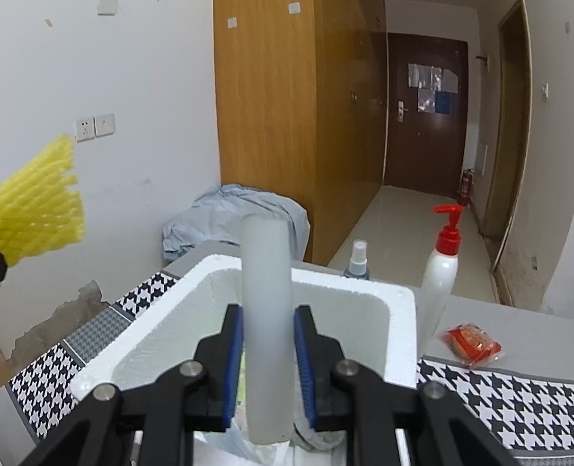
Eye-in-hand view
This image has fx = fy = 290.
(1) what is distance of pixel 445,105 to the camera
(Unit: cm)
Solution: Approx. 292.1 cm
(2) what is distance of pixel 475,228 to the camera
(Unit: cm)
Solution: Approx. 250.0 cm
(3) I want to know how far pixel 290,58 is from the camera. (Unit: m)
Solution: Approx. 1.199 m
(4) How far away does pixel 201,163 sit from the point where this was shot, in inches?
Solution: Approx. 58.4 in
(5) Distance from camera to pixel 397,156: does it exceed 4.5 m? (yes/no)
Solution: No
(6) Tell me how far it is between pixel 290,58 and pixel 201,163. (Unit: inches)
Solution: Approx. 28.5 in
